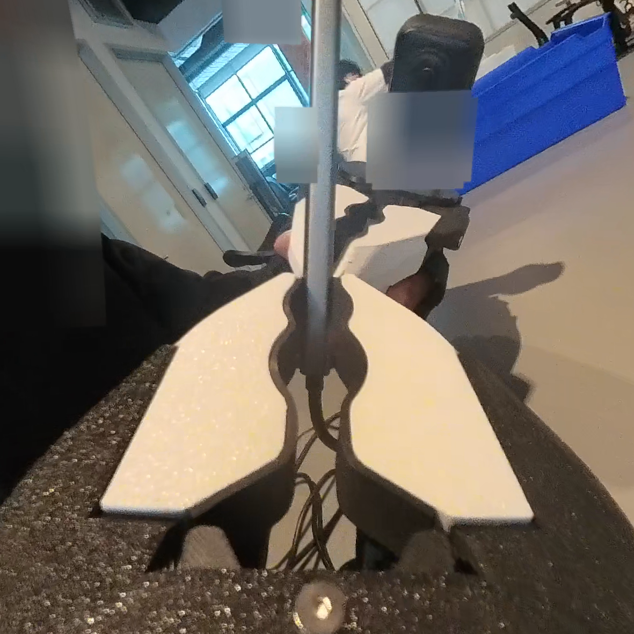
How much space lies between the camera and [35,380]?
0.996 ft

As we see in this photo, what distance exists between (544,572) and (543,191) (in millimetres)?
453

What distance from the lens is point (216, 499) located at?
65mm

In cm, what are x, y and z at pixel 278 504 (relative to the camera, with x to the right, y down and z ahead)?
(-0.7, 3.3, 7.6)

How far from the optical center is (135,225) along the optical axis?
2.756 m

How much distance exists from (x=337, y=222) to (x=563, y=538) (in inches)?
5.86

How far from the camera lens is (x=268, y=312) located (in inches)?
4.11

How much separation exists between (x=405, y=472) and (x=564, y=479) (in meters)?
0.025

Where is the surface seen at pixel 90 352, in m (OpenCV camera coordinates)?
(-0.181, 0.028, 0.344)

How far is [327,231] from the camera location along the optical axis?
4.87 inches

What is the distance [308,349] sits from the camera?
136 mm

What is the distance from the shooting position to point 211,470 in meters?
0.068

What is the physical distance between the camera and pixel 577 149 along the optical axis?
0.476 m

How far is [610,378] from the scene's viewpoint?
8.10 inches

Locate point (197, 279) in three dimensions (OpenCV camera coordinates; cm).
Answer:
(-13.6, -4.2, 48.5)
